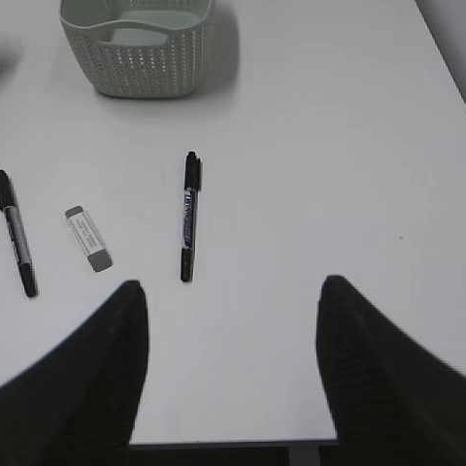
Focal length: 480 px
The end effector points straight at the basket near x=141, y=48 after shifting 81 millimeters left and 30 millimeters up.
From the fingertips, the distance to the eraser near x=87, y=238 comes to 294 millimeters.
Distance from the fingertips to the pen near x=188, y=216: 291 millimeters.
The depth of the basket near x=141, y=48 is 449 millimeters.
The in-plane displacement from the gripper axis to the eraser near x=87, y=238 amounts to 116 millimeters left and 105 millimeters down.
